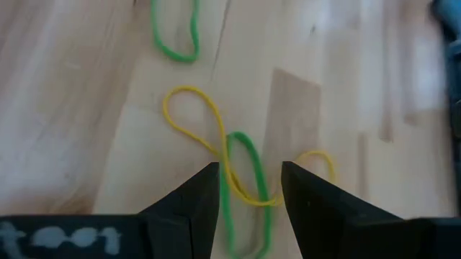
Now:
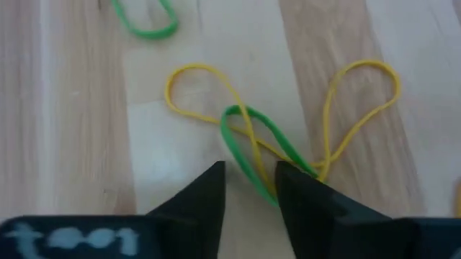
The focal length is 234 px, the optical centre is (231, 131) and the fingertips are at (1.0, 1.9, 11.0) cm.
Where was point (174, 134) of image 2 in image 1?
[160, 143]
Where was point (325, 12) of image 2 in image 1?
[296, 102]
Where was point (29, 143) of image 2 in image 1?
out of view
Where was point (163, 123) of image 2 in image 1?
[153, 129]
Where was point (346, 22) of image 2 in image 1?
[305, 117]
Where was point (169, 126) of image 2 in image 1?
[158, 134]
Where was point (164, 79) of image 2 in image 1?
[168, 90]
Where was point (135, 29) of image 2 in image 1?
[160, 42]
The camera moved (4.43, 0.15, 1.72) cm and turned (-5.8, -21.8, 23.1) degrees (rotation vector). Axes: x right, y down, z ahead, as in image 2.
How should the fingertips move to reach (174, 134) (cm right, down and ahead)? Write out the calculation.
In image 1: (160, 143)
Lens distortion: small
Without the rotation = (160, 143) rotated by (5.8, 21.8, -23.1) degrees = (254, 128)
Parallax in x = 254 − 174 = 80 px
Pixels from centre = 254 − 231 = 23 px
Depth = (focal length × move right − pixels from centre × move ahead) ÷ parallax = (234 × 4.43 − 23 × 1.72) ÷ 80 = (1036.62 − 39.56) ÷ 80 = 997.06 ÷ 80 = 12.5 cm
Right of the camera = (x − centre x) × depth ÷ focal length = (174 − 231) × 12.5 ÷ 234 = -3.0 cm
Down from the camera = (y − centre y) × depth ÷ focal length = (134 − 131) × 12.5 ÷ 234 = 0.2 cm
Offset = (right, down, depth) − fingertips = (-3.0, 0.2, 12.5) − (1.0, 1.9, 11.0) = (-4.0, -1.7, 1.5) cm
Between the fingers? no
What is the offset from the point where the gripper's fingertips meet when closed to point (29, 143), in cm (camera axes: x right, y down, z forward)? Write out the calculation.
In image 1: out of view, so can't triangulate
Estimated depth ≈ 11.8 cm
Right of the camera ≈ -10.4 cm
Down from the camera ≈ 0.6 cm
Offset = (right, down, depth) − fingertips = (-10.4, 0.6, 11.8) − (1.0, 1.9, 11.0) = (-11.4, -1.3, 0.8) cm
Between the fingers? no
